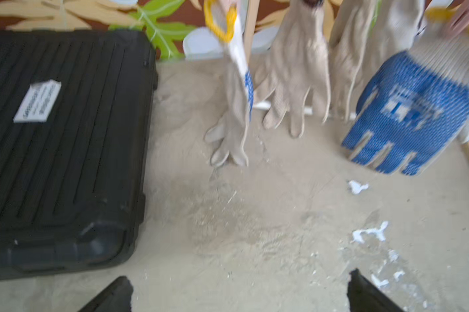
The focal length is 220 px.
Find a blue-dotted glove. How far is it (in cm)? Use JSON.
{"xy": [413, 106], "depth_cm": 26.3}
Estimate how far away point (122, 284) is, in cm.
8.8
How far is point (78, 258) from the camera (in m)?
0.218
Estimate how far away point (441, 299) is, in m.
0.276
